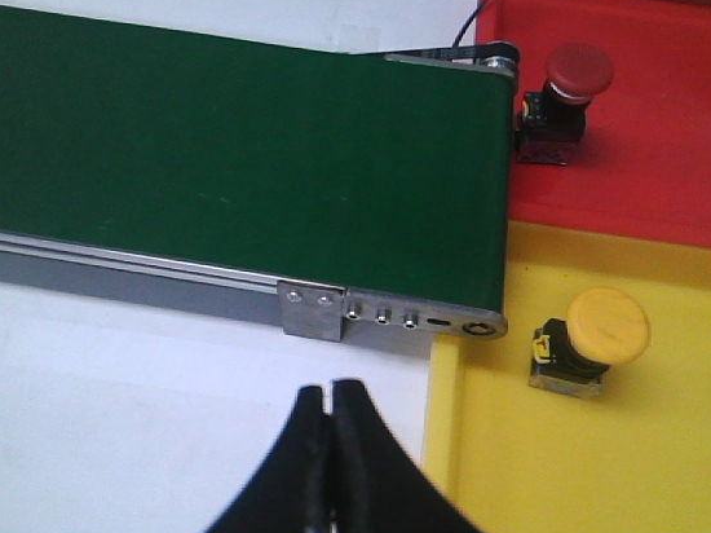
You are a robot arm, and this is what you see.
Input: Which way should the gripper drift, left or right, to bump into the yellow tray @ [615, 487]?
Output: Right.
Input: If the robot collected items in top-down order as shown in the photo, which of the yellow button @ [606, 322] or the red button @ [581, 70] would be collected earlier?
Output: The red button.
